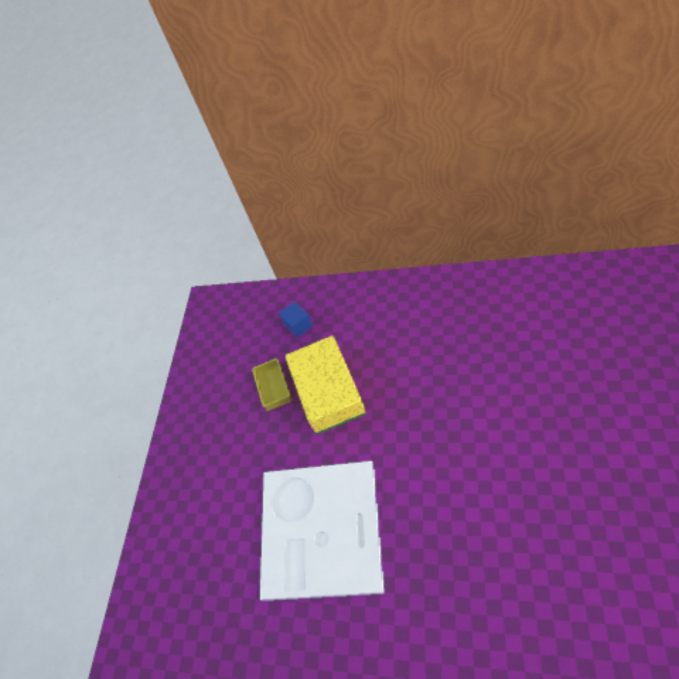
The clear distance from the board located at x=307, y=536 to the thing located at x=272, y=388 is 88 mm.
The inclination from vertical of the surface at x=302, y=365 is 90 deg.
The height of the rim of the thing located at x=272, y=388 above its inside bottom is 11 mm.
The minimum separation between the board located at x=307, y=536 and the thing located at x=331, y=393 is 45 mm.
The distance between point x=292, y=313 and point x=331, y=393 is 155 mm.
